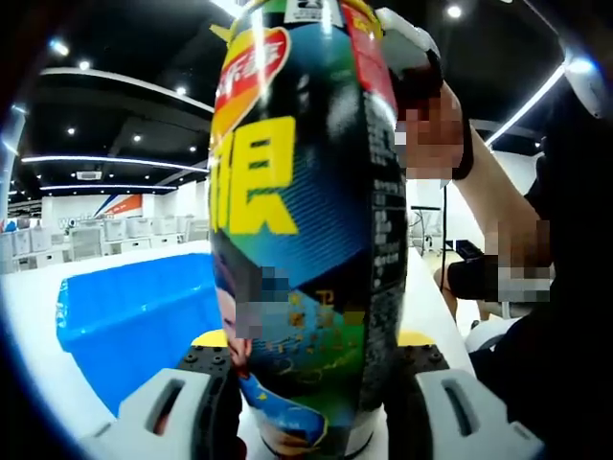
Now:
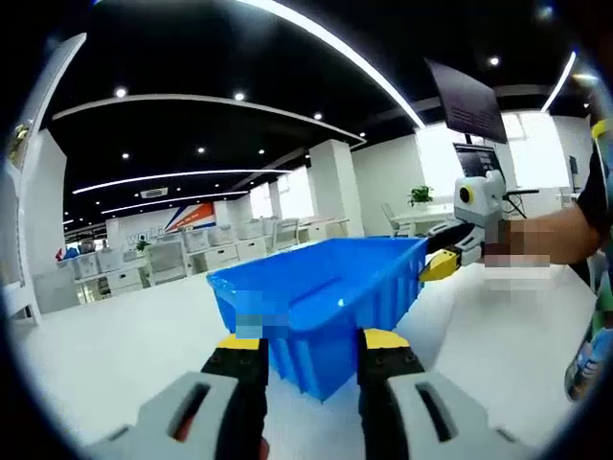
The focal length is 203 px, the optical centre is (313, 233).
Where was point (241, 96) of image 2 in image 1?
[183, 90]
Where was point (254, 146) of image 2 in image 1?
[187, 142]
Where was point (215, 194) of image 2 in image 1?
[144, 186]
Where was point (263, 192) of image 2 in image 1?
[191, 190]
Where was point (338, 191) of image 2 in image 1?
hidden
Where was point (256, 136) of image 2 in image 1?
[190, 132]
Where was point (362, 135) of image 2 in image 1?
hidden
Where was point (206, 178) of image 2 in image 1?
[138, 168]
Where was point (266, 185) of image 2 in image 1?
[194, 184]
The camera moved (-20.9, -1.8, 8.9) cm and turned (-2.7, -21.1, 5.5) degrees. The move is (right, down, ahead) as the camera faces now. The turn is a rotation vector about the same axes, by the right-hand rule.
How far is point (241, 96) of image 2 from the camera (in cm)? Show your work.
Match in image 1: (183, 90)
Lens distortion: too large to triangulate
Estimated depth ≈ 207.7 cm
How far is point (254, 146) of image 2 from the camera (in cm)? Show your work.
Match in image 1: (187, 142)
Lens distortion: too large to triangulate
Estimated depth ≈ 423.5 cm
